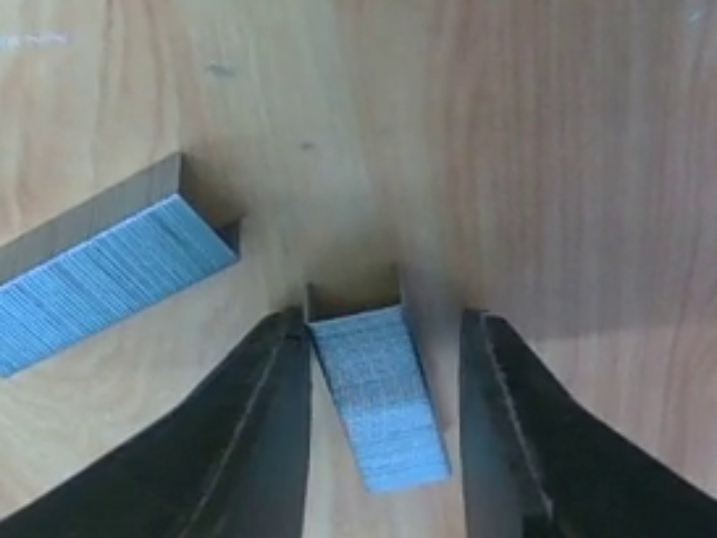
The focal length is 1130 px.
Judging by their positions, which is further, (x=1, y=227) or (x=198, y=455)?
(x=1, y=227)

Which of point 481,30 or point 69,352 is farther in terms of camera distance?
point 69,352

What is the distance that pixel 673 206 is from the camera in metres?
0.14

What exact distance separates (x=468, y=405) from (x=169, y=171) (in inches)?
1.75

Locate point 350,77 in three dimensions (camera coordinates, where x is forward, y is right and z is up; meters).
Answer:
(0.124, -0.001, 0.021)

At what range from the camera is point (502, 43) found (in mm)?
123

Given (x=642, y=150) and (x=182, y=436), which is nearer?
(x=182, y=436)

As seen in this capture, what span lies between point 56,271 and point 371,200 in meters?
0.04

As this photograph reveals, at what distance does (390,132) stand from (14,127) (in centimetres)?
4.2

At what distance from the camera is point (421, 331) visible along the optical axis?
0.15m

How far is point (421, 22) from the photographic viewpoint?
0.394 ft

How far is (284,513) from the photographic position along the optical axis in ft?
0.40

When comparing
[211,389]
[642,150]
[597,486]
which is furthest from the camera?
[642,150]

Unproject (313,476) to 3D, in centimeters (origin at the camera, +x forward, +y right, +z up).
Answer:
(17.3, -0.7, -3.1)

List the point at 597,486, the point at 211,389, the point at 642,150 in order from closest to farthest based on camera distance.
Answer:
the point at 597,486 → the point at 211,389 → the point at 642,150

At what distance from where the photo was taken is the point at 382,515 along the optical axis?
181 mm

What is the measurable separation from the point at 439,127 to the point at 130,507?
63 millimetres

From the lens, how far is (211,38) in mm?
120

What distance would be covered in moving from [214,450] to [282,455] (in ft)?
0.07

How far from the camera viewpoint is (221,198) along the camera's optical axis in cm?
13.5

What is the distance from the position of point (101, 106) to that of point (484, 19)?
43 mm

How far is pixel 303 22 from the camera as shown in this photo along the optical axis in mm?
119

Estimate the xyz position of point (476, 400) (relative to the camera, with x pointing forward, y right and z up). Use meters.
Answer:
(0.121, 0.013, -0.014)
